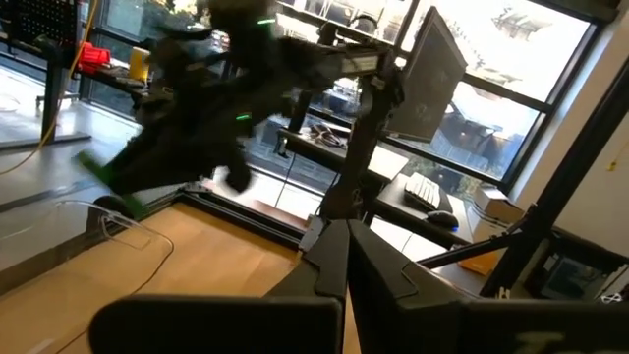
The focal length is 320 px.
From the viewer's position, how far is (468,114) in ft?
11.061

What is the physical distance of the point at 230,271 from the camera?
0.589m

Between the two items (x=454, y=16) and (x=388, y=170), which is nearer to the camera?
(x=388, y=170)

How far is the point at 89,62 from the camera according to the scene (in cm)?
209.5

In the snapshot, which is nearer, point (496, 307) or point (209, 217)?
point (496, 307)

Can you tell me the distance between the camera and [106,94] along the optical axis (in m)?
3.648

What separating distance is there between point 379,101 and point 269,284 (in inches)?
15.68

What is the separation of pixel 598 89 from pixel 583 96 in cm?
11.3

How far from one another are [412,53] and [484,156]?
297.4 centimetres

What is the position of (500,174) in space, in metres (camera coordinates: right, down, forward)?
(2.000, -0.059, 3.443)

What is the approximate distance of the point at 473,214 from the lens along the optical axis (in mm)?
3366

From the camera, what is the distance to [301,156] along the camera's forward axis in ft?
4.025

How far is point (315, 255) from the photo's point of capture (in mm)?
77

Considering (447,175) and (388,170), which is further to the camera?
(447,175)

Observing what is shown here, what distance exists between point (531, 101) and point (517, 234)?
3.275 metres

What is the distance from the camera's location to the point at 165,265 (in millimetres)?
543

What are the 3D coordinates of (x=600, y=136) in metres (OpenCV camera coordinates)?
(0.502, -0.077, 0.556)

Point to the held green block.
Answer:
[98, 173]
